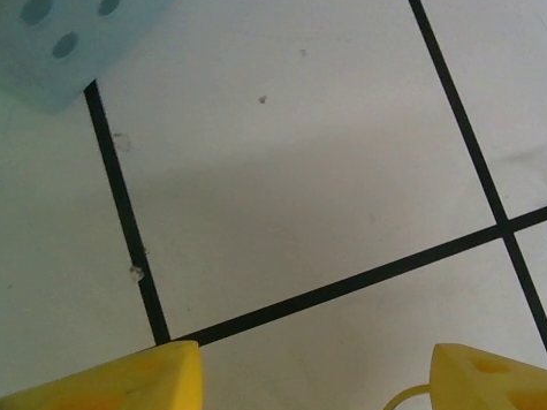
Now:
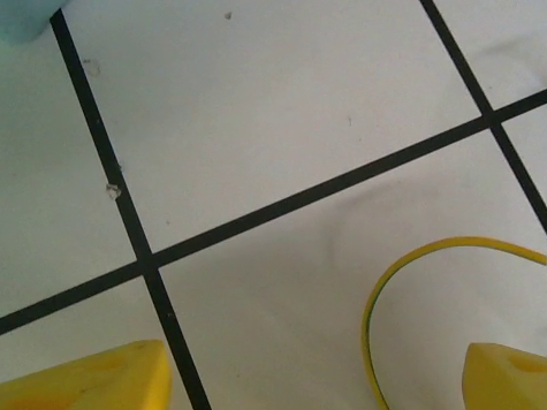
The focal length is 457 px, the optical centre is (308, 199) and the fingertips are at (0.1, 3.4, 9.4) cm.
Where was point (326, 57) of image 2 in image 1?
[354, 152]
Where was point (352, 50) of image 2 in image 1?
[380, 147]
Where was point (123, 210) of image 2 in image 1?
[145, 293]
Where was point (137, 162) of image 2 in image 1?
[162, 246]
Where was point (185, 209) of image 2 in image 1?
[207, 296]
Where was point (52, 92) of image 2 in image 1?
[80, 165]
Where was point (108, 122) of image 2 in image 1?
[135, 201]
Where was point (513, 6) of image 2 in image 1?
[536, 115]
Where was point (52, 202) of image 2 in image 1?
[74, 279]
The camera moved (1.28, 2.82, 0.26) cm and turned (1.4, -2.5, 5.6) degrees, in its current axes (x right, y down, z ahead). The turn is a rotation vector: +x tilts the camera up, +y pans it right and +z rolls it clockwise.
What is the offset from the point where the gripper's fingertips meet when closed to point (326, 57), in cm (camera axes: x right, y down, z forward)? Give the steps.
Same point in image 1: (354, 152)
Lens distortion: small
Corrected for the turn = (354, 152) rotated by (-1.4, 2.5, -5.6) degrees = (370, 158)
Parallax in y = 158 - 57 = 101 px
Pixels from centre = 158 - 199 = -41 px
Depth = (focal length · move down - pixels from centre · move ahead) / parallax = (457 · 2.82 - (-41) · 0.26) / 101 = (1288.74 - (-10.66)) / 101 = 1299.4 / 101 = 12.9 cm
Right of the camera = (x - centre x) · depth / focal length = (326 - 308) · 12.9 / 457 = 0.5 cm
Down from the camera = (y - centre y) · depth / focal length = (57 - 199) · 12.9 / 457 = -4.0 cm
From the fingertips = (right, down, depth) - fingertips = (0.5, -4.0, 12.9) - (0.1, 3.4, 9.4) = (0.4, -7.4, 3.5) cm
Between the fingers? no
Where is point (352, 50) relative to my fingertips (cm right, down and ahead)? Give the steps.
Same point in image 1: (380, 147)
Lens distortion: small
Corrected for the turn = (380, 147) rotated by (-1.4, 2.5, -5.6) degrees = (395, 150)
Parallax in y = 150 - 50 = 100 px
Pixels from centre = 150 - 199 = -49 px
Depth = (focal length · move down - pixels from centre · move ahead) / parallax = (457 · 2.82 - (-49) · 0.26) / 100 = (1288.74 - (-12.74)) / 100 = 1301.48 / 100 = 13.0 cm
Right of the camera = (x - centre x) · depth / focal length = (352 - 308) · 13.0 / 457 = 1.3 cm
Down from the camera = (y - centre y) · depth / focal length = (50 - 199) · 13.0 / 457 = -4.2 cm
From the fingertips = (right, down, depth) - fingertips = (1.3, -4.2, 13.0) - (0.1, 3.4, 9.4) = (1.2, -7.6, 3.6) cm
Between the fingers? no
